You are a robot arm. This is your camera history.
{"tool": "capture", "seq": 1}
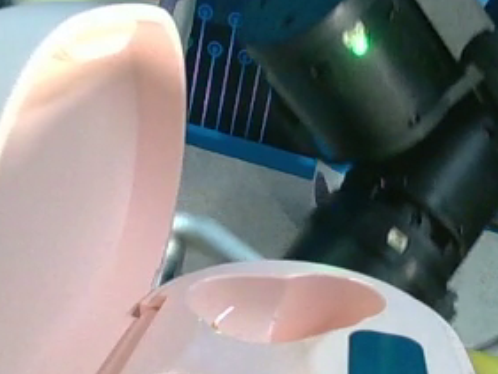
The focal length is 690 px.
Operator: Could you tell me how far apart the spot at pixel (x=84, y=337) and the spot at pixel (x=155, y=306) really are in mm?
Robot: 13
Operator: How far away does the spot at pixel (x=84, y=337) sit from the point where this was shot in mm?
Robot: 75
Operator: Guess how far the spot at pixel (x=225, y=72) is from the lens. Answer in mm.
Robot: 788
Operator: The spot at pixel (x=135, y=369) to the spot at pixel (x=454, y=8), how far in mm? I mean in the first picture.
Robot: 184
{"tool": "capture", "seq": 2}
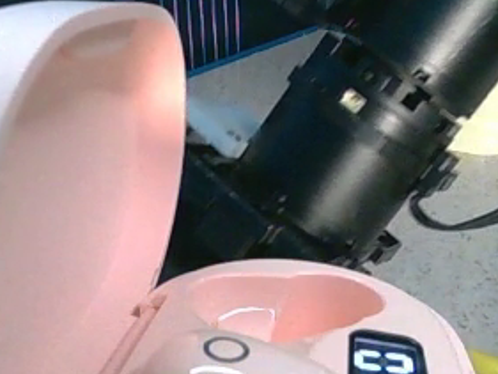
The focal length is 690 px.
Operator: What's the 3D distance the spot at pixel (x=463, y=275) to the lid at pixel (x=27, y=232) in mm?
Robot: 374
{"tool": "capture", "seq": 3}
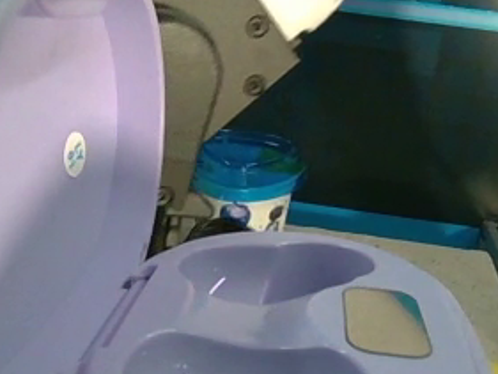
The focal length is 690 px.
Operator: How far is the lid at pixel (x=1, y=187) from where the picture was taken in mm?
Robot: 67
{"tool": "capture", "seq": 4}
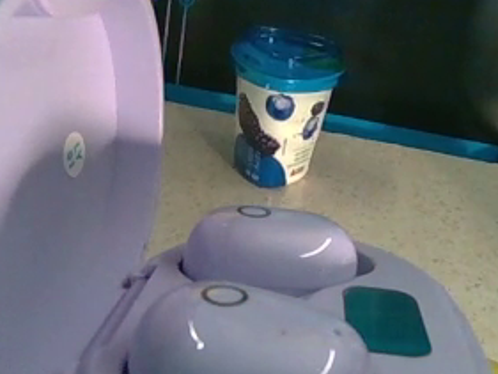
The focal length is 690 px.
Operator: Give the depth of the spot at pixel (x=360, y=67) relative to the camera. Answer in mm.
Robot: 726
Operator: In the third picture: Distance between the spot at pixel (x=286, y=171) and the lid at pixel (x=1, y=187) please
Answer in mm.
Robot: 455
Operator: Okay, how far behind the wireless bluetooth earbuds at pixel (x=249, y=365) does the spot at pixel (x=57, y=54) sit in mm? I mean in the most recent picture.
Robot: 20
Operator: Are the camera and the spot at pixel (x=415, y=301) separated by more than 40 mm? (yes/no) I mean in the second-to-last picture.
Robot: Yes
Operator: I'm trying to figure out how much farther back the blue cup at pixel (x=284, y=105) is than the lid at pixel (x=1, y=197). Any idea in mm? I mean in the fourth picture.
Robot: 452
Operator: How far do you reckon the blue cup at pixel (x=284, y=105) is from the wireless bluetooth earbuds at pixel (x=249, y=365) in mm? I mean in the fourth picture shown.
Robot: 471
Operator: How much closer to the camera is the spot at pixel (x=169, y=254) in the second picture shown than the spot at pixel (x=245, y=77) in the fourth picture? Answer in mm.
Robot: 294
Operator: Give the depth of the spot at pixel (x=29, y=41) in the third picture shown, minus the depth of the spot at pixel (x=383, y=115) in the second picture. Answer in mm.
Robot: -140
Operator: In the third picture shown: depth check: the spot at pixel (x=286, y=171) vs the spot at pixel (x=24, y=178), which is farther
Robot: spot at pixel (x=286, y=171)
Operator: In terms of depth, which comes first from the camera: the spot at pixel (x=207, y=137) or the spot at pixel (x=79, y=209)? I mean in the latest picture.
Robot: spot at pixel (x=79, y=209)
